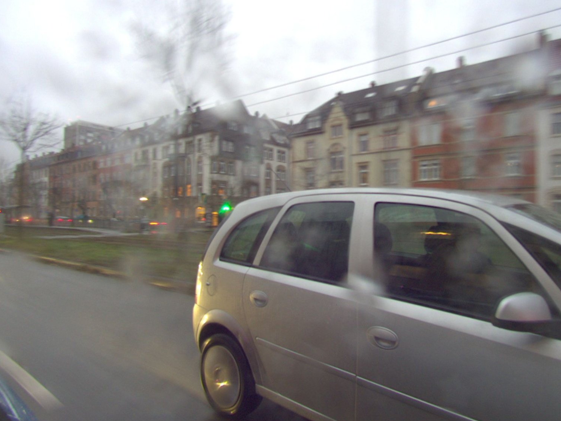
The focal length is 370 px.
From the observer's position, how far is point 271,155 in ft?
228

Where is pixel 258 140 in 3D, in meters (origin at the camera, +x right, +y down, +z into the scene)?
(-3.84, -12.03, 66.53)

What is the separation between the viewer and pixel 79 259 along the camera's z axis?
11.3 metres

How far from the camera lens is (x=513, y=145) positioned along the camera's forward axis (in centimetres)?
3174

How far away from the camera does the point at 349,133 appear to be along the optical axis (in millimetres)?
42742

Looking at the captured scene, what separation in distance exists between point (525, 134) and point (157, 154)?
58791 millimetres

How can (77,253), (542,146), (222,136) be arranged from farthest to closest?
(222,136) > (542,146) > (77,253)

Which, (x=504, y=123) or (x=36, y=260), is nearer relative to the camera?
(x=36, y=260)

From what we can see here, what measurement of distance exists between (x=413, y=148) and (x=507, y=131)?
8.58 meters

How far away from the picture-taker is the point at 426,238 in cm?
186

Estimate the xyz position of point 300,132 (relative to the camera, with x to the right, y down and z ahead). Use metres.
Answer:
(2.57, -9.66, 47.55)

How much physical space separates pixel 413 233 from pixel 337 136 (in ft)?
143

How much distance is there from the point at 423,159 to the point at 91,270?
111ft

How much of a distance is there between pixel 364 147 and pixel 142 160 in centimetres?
4665

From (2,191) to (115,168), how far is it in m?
22.8

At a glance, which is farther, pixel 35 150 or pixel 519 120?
pixel 519 120

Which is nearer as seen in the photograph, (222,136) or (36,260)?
(36,260)

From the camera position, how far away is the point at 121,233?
113 ft

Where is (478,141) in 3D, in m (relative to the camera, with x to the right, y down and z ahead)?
(18.32, -6.18, 33.57)

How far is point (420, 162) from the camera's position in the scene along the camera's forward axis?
1464 inches

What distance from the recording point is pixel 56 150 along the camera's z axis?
24.0 metres

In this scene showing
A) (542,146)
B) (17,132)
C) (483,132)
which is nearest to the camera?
(17,132)

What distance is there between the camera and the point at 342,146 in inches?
1704
